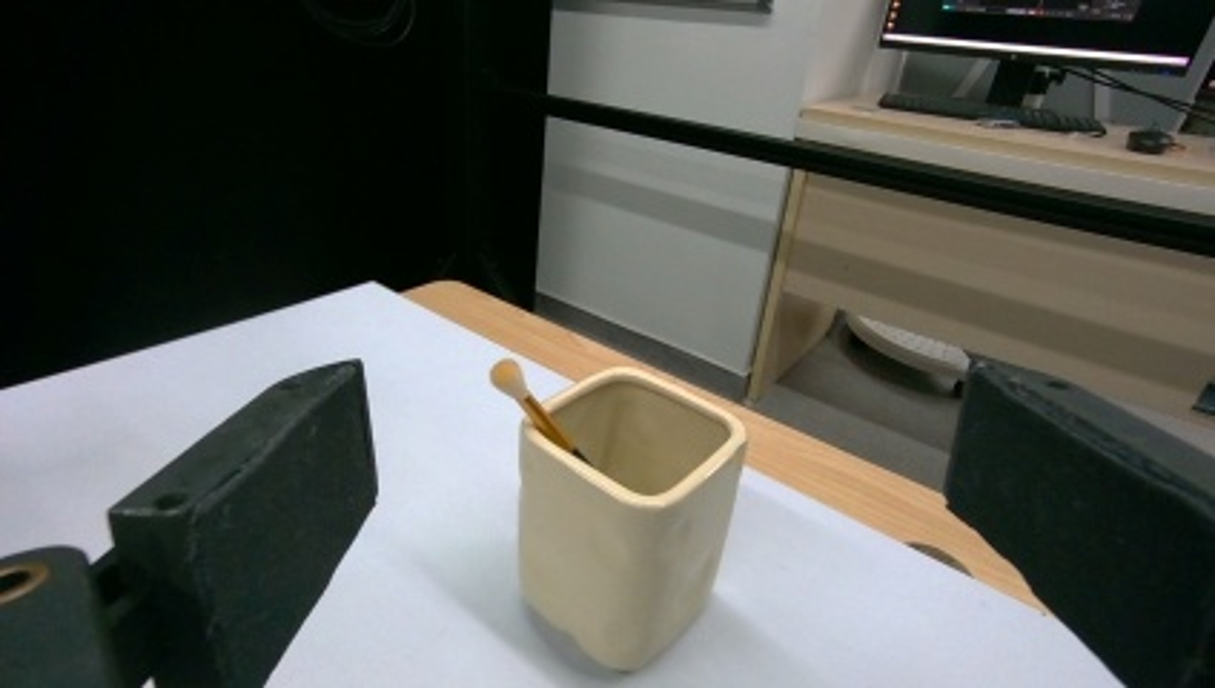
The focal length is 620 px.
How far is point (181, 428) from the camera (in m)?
0.410
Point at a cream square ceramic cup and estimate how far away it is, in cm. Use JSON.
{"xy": [623, 517], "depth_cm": 23.1}
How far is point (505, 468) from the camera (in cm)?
40.1
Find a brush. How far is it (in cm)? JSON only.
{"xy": [508, 379], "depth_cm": 24.7}
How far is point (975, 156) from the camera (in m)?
1.131
